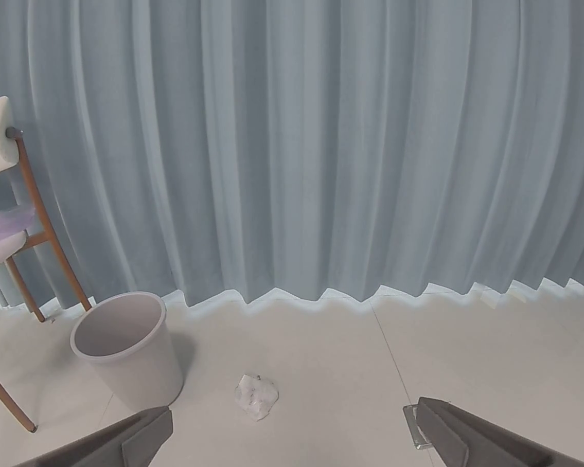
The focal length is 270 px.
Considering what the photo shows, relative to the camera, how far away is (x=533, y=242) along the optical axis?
79.0cm

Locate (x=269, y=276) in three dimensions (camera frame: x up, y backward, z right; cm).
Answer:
(-14.9, -91.8, -7.9)

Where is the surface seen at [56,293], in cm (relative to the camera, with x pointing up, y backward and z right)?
(-19.5, -82.6, -92.9)

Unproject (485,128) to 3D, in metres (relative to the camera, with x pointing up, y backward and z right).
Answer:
(0.330, -0.671, 0.562)

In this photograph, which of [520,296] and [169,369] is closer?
[169,369]

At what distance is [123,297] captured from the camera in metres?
0.595

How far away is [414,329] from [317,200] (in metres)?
0.514

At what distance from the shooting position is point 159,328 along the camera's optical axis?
494 mm

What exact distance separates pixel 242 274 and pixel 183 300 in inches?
11.82

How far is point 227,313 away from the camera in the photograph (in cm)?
88.2

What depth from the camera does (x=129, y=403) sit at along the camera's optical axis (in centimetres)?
49.9

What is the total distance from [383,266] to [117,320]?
82.8 centimetres

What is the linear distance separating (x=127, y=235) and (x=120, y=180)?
0.579 feet

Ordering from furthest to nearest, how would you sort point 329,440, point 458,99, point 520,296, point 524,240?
point 520,296 > point 524,240 > point 458,99 > point 329,440

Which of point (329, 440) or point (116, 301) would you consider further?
point (116, 301)

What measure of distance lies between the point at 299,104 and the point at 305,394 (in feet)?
2.418

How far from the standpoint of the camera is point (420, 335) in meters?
0.751

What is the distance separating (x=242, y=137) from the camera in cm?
68.2

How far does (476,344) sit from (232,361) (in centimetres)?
75.8

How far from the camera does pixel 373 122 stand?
26.79 inches

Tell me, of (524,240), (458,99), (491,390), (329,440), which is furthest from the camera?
(524,240)

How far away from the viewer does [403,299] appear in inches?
36.47
